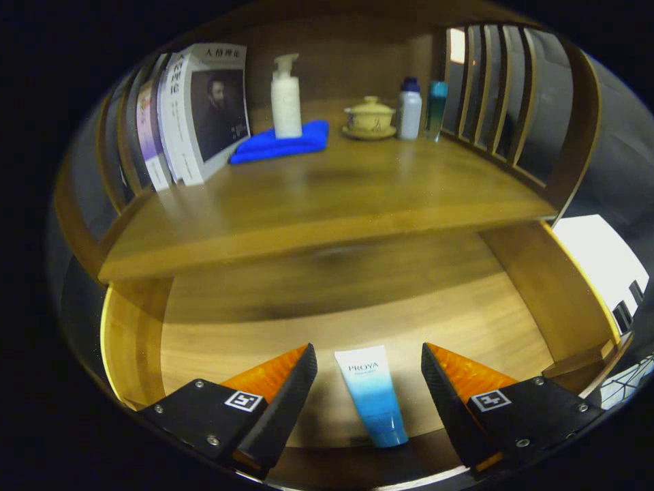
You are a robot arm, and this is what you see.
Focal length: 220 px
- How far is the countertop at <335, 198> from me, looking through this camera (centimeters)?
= 18.0
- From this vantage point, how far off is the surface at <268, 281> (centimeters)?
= 26.4
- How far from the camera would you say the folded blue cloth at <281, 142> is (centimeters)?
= 26.6
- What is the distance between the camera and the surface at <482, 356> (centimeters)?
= 16.0
